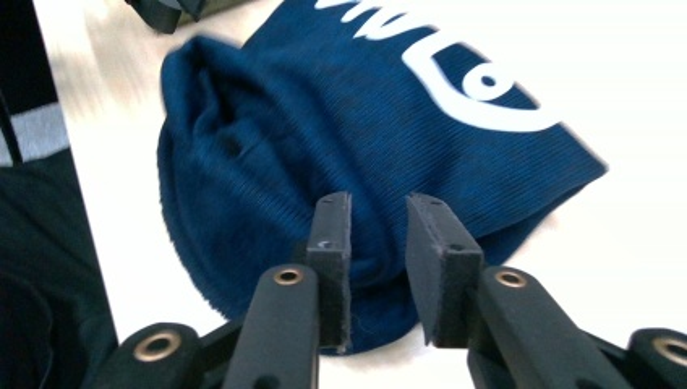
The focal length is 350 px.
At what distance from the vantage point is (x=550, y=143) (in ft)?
0.49

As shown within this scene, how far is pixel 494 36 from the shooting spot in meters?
0.28

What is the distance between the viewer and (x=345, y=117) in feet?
0.48

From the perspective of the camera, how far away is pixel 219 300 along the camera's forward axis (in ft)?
0.46

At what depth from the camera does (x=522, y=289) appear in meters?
0.06

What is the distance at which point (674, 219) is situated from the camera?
17.5 centimetres

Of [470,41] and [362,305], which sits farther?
[470,41]

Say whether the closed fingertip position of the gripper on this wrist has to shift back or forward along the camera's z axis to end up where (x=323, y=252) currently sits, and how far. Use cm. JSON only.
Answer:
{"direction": "back", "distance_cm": 4.3}

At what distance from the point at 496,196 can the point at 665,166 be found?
13.4 centimetres

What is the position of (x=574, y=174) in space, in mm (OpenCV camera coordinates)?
(97, -8, 147)

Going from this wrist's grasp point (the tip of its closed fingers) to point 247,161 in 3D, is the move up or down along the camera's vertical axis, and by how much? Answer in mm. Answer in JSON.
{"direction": "up", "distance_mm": 19}

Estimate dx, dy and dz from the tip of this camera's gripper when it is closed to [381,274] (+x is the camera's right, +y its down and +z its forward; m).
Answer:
(0.004, 0.020, 0.004)

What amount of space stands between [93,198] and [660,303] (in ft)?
0.98

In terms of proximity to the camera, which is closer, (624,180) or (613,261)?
(613,261)

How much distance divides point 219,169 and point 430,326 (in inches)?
3.54

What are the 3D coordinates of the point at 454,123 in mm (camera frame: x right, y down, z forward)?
(50, -31, 157)

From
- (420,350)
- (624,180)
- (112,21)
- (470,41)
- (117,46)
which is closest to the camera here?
(420,350)

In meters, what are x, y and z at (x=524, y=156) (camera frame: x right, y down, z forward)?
(0.077, -0.016, 0.149)

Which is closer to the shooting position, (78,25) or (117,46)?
(117,46)

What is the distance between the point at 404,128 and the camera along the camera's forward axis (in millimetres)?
154

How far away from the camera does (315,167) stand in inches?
4.92

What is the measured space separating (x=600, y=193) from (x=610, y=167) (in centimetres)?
2.1

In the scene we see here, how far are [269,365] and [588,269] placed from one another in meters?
0.17

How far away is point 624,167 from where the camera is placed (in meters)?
0.20

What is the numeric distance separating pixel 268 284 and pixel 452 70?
0.15m

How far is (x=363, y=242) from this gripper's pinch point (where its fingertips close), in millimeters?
12

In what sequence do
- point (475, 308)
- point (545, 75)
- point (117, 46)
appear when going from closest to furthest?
point (475, 308) → point (545, 75) → point (117, 46)
